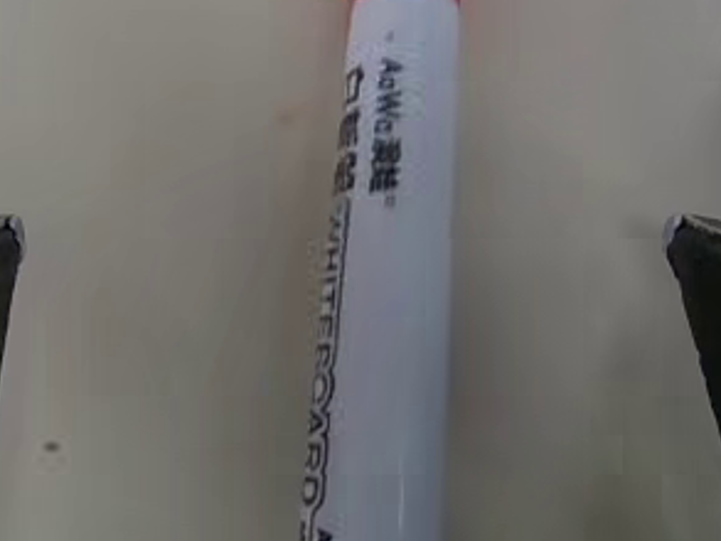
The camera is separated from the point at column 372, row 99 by 4.5in.
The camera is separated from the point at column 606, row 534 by 4.1in.
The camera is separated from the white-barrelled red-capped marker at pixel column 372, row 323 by 4.1in.
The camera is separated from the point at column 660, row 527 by 4.1in.
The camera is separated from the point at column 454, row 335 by 4.5in.
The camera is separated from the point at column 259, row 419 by 4.3in.
